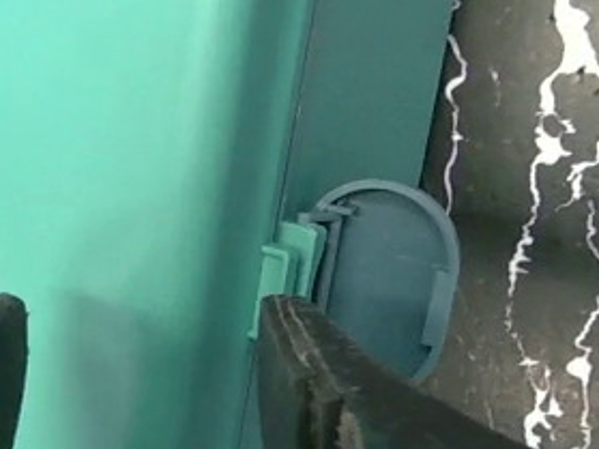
The camera sees point (x=119, y=323) at a depth of 15.8 centimetres.
The depth of point (x=398, y=349) is 18.7 centimetres.
Checking point (x=134, y=301) against point (x=535, y=183), the farther from the camera turns out to be point (x=535, y=183).
The camera sees point (x=514, y=106) at a depth of 27.8 centimetres.
From the camera's viewpoint, the farther of point (x=67, y=162) and point (x=475, y=327) is point (x=475, y=327).
